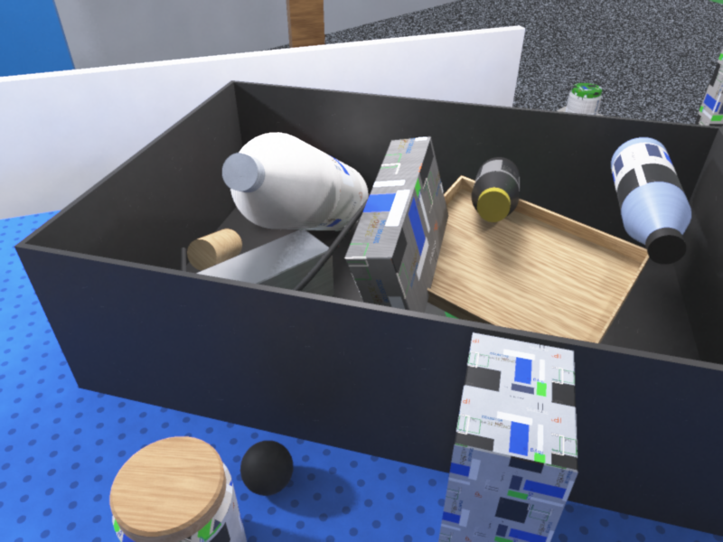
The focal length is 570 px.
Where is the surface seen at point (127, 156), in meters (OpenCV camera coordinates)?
(-0.379, -0.185, 0.917)

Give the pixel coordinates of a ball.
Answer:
[267, 468]

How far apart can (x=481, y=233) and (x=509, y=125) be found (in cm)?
19.9

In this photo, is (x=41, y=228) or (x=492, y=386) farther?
(x=41, y=228)

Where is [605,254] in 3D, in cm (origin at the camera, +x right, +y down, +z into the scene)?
(22.9, -1.6, 53.1)

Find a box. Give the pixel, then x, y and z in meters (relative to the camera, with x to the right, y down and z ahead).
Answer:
[511,443], at (0.080, 0.092, 0.302)

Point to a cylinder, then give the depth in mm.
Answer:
[214,249], 591 mm

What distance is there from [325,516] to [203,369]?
0.157 metres

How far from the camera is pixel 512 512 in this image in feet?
1.066

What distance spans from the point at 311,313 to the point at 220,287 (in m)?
0.070

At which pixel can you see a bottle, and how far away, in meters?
[496, 189], 0.526 meters

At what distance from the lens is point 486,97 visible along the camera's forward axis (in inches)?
42.17

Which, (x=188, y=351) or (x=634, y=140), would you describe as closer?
(x=188, y=351)

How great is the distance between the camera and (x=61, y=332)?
506 mm

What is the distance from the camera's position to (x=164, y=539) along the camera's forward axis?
33.8 cm

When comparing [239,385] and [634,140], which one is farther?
[634,140]

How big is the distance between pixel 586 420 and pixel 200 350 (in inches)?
11.96

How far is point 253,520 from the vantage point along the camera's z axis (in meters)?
0.447

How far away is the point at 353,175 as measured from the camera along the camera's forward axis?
2.222 feet

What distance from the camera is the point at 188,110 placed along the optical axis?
90.6cm

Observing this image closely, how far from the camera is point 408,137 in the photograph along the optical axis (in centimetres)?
73.5
